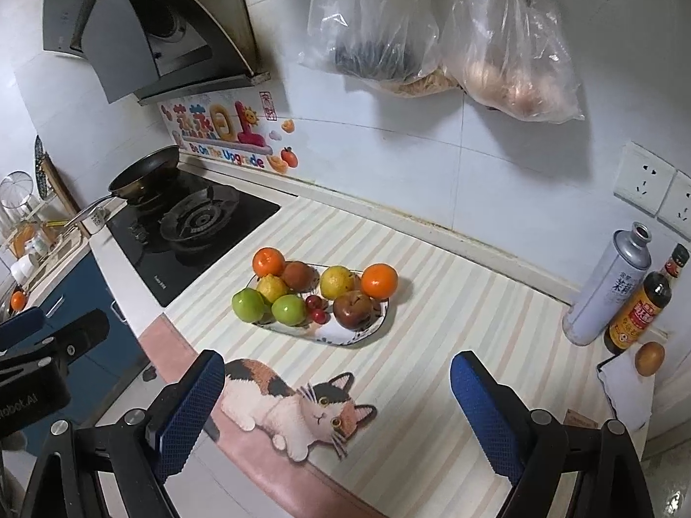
the orange fruit @ column 380, row 279 breadth	6 centimetres
3D dist the orange fruit @ column 380, row 279 to the spray can @ column 595, row 299	36 centimetres
